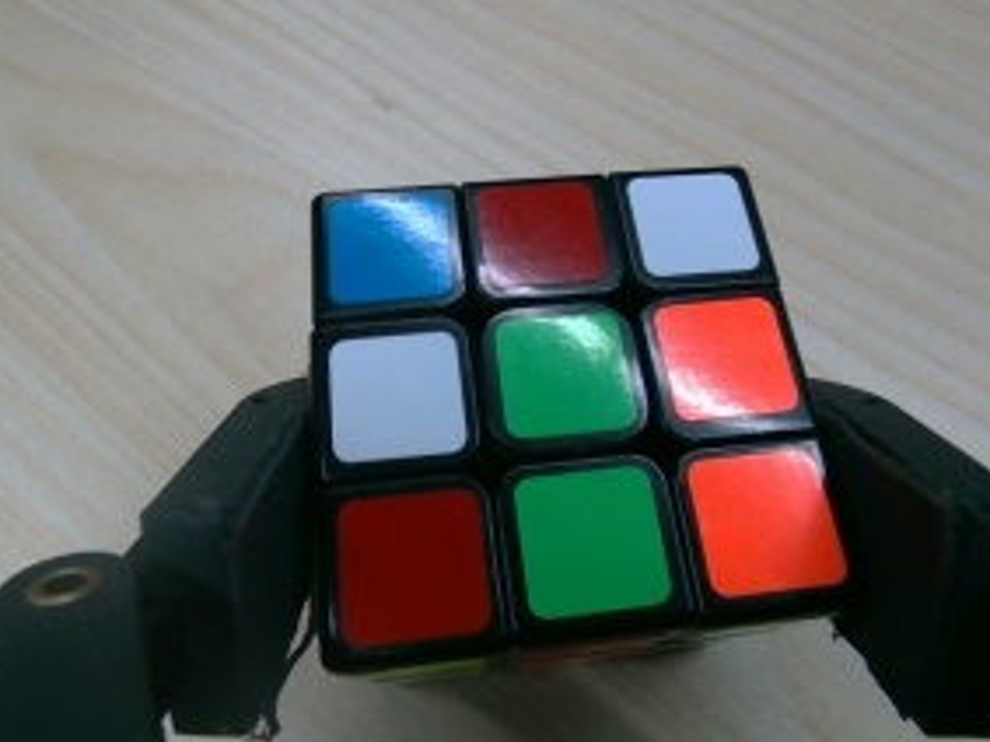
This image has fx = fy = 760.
Is the puzzle cube small enough across to fit a 1 inch opening?

No.

distance camera the puzzle cube
Use inches.

3.0 inches.

